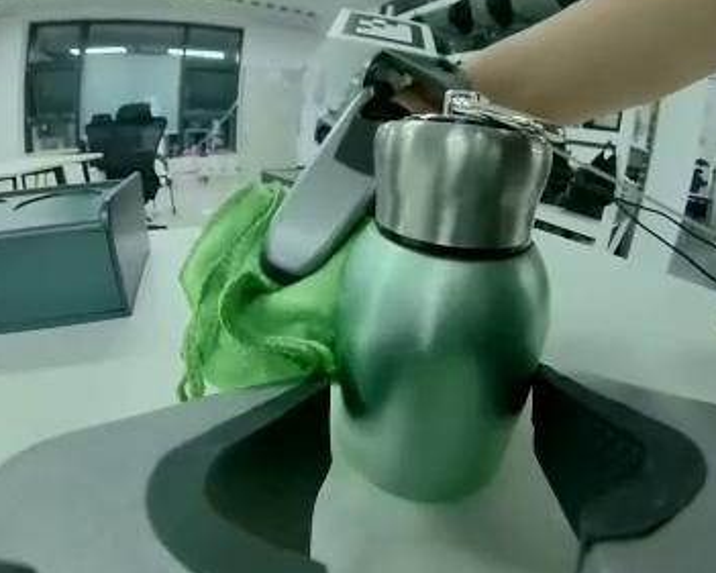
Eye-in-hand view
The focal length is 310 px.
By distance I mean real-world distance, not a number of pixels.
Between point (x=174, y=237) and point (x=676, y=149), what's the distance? Straight line: 198.7 cm.
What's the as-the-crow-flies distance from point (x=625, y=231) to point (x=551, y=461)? Roughly 175.9 cm in a straight line.
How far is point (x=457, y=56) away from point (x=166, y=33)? Roughly 457.1 cm.
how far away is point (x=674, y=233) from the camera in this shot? Roughly 107.2 cm from the viewpoint.
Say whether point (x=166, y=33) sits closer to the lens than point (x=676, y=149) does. no
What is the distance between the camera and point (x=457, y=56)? It's about 146.4 cm away.
